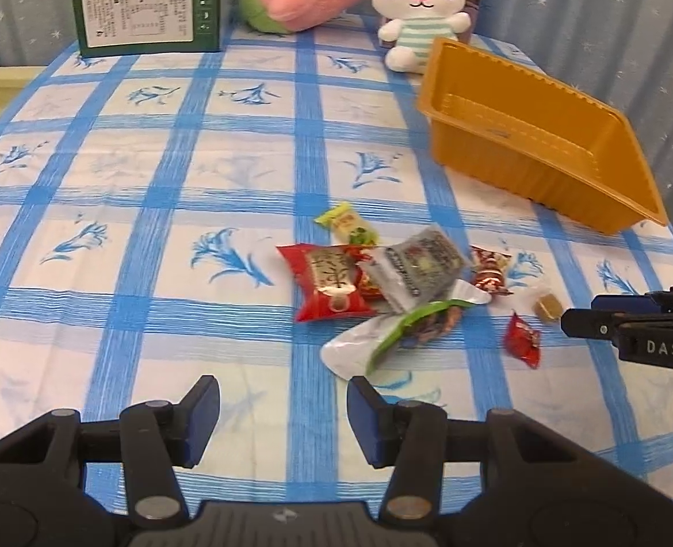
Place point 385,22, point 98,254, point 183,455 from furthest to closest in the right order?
point 385,22
point 98,254
point 183,455

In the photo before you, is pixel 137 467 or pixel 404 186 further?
pixel 404 186

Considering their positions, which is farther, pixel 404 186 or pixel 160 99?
pixel 160 99

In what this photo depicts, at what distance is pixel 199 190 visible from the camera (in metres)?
0.334

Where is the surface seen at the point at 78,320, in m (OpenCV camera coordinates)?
(-0.168, 0.030, 0.244)

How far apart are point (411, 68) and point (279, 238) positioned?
332 mm

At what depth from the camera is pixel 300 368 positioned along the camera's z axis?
0.831 feet

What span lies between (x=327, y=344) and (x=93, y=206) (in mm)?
219

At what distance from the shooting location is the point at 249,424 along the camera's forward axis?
22.6 cm

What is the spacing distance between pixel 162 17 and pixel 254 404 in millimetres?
486

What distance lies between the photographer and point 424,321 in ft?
0.846

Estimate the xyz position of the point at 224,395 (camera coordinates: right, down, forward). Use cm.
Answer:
(-6.3, 7.0, 23.4)

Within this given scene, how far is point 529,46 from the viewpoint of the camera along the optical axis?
734mm

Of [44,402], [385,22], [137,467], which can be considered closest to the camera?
[137,467]

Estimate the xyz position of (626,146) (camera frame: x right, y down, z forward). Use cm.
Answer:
(35.2, -15.0, 41.2)

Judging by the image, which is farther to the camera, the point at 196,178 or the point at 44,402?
the point at 196,178

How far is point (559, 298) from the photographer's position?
1.059 feet

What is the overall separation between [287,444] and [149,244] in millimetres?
175

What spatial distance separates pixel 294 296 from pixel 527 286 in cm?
18.8

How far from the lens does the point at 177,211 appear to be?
1.037ft

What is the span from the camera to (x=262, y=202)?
0.335 meters

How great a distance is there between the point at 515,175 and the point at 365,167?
0.142 m

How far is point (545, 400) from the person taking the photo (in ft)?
0.864
